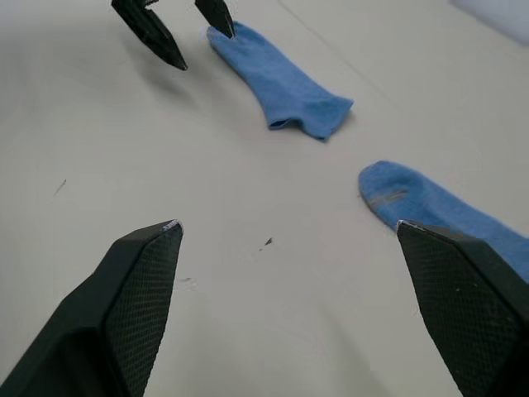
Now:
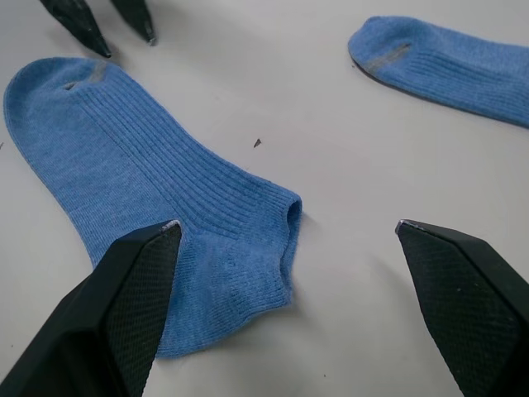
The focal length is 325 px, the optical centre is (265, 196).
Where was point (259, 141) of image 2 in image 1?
[270, 240]
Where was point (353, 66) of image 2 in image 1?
[358, 196]
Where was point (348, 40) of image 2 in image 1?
[359, 173]
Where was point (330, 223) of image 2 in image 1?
[309, 329]
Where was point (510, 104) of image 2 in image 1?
hidden
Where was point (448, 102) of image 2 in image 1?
hidden
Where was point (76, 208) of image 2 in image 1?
hidden
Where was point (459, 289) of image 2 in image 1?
on the gripper
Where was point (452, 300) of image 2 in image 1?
on the gripper
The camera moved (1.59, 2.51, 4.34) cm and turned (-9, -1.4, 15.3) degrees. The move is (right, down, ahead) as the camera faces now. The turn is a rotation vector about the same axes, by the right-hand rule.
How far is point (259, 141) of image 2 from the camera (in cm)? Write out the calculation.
Same point in image 1: (270, 240)
Lens distortion: small
With the camera's turn undone = (270, 240) rotated by (9, 1.4, -15.3) degrees = (282, 185)
Shift in y = 185 - 141 = 44 px
Pixels from centre = 185 - 196 = -11 px
Depth = (focal length * move down - pixels from centre * move ahead) / shift = (325 * 2.51 - (-11) * 4.34) / 44 = (815.75 - (-47.74)) / 44 = 863.49 / 44 = 19.6 cm
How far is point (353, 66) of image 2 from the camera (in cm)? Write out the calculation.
Same point in image 1: (358, 196)
Lens distortion: small
With the camera's turn undone = (358, 196) rotated by (9, 1.4, -15.3) degrees = (358, 118)
Shift in y = 118 - 66 = 52 px
Pixels from centre = 118 - 196 = -78 px
Depth = (focal length * move down - pixels from centre * move ahead) / shift = (325 * 2.51 - (-78) * 4.34) / 52 = (815.75 - (-338.52)) / 52 = 1154.27 / 52 = 22.2 cm
